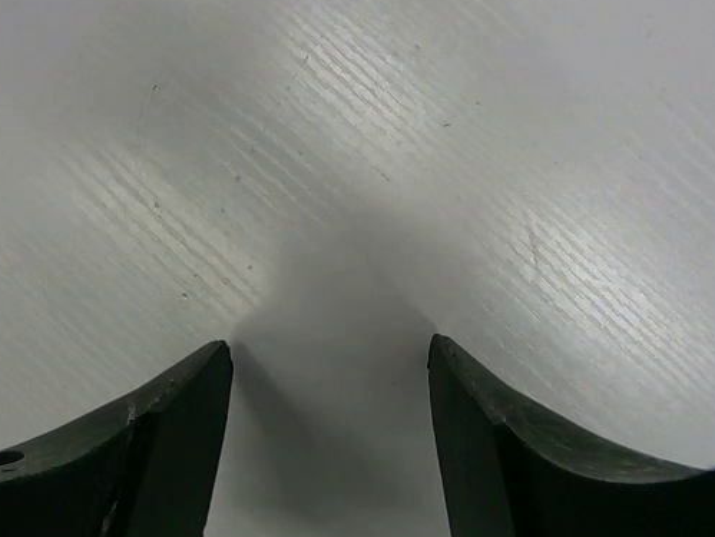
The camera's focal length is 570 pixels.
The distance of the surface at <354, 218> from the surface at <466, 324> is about 40 millimeters.
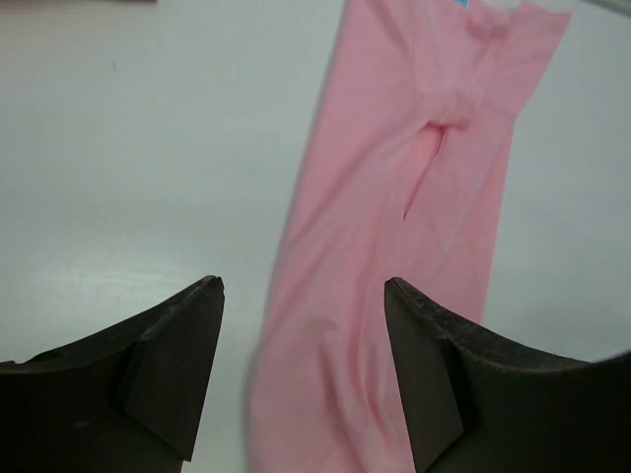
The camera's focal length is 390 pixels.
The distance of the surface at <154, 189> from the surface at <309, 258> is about 127 millimeters.
